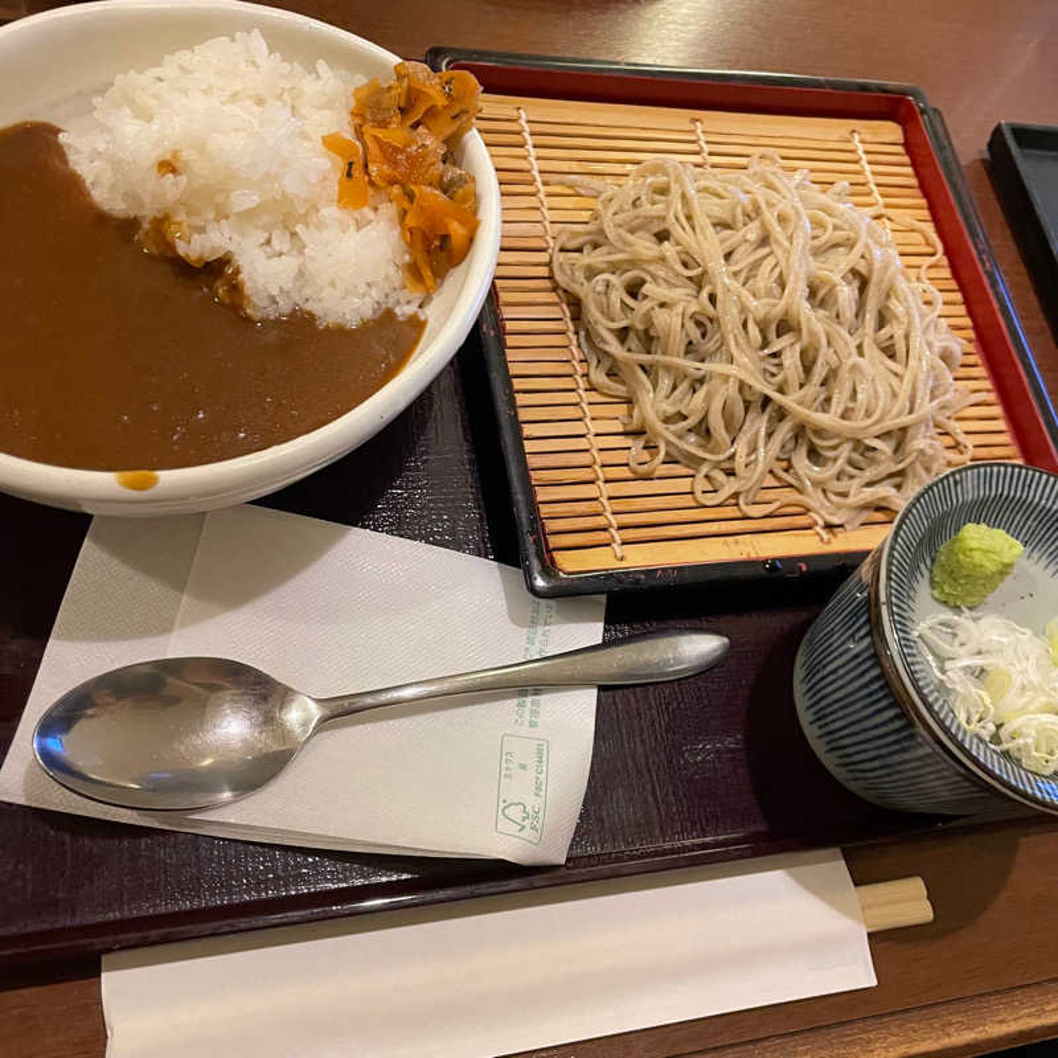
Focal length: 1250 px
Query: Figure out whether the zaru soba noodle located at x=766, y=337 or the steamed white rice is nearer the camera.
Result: Should be the steamed white rice.
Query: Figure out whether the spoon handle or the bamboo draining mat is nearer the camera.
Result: Should be the spoon handle.
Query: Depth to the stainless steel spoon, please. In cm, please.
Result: Somewhere near 31.5 cm.
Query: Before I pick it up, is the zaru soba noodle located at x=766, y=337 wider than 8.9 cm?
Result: yep
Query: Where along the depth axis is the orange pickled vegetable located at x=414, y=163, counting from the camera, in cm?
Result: Depth: 34.8 cm.
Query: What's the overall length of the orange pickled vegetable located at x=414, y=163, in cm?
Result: Probably 6.4 cm.
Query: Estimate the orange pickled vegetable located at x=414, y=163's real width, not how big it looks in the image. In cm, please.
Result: Somewhere near 3.8 cm.
